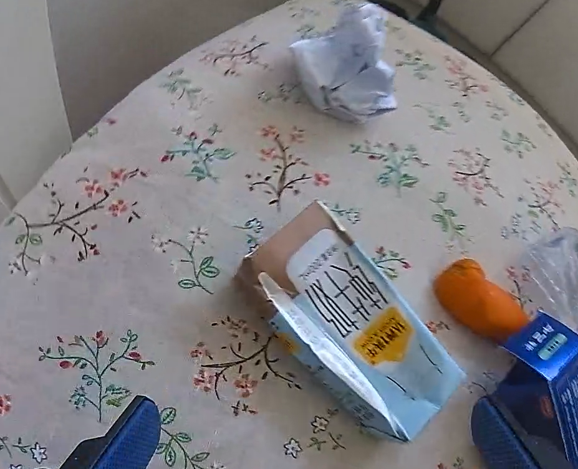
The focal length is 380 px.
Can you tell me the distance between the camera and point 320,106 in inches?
9.67

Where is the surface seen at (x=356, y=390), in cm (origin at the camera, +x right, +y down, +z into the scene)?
(3.0, 7.0, 16.2)

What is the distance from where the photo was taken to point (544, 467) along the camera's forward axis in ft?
0.190

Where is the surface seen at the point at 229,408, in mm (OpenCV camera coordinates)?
(-30, 81, 167)

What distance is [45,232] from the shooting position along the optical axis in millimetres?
173

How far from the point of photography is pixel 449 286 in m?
0.218

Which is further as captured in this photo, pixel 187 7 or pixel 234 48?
pixel 187 7

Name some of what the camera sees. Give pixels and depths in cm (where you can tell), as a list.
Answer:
- floral-cloth table (7,323): 15.0 cm
- dark blue box (561,387): 16.1 cm
- light blue carton (355,337): 17.5 cm
- clear plastic bottle (572,287)

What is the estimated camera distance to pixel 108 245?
18.1cm

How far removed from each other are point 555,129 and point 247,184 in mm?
941

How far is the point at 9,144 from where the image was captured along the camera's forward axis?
0.542 feet

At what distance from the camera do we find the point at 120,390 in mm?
156

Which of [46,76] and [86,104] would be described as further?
[86,104]

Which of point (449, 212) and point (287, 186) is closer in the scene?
point (287, 186)

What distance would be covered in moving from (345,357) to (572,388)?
0.139 m

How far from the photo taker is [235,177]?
0.708ft

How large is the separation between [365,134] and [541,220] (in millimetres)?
175

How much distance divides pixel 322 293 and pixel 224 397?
0.225ft
